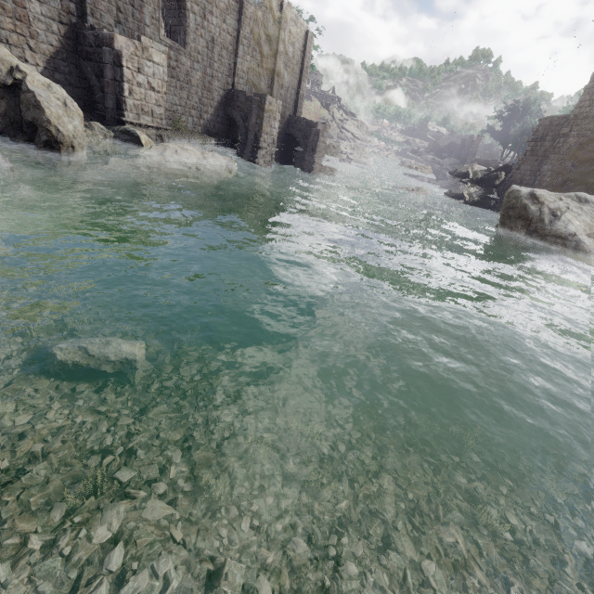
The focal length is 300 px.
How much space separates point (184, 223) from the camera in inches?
332

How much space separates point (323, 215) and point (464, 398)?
422 inches

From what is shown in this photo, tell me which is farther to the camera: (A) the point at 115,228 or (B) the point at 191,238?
(B) the point at 191,238

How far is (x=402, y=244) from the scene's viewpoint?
13094 millimetres

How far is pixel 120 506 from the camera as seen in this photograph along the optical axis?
2.71m

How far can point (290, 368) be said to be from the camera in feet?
16.1

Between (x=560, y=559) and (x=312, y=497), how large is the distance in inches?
106

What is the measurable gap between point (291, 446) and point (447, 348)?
4.58 meters

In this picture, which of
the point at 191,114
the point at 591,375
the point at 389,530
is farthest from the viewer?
the point at 191,114

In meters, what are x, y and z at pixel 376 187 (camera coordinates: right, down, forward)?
(7.03, -9.66, 26.30)

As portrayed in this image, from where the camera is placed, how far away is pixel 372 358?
5.71m

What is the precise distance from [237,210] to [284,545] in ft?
27.3

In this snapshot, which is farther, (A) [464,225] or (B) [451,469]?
(A) [464,225]

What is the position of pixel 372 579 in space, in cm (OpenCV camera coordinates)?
(68, 254, 267)

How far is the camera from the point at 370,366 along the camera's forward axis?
18.0 feet

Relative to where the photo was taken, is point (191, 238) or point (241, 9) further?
point (241, 9)

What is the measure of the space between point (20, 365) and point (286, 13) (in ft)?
95.5

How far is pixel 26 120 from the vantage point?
776 centimetres

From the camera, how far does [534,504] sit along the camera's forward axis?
3.65 metres

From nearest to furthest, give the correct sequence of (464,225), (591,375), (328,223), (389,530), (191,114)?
(389,530)
(591,375)
(328,223)
(191,114)
(464,225)

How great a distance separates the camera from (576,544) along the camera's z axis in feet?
10.8

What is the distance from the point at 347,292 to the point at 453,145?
76105 millimetres

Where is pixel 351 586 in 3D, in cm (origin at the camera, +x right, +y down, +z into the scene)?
(48, 254, 261)
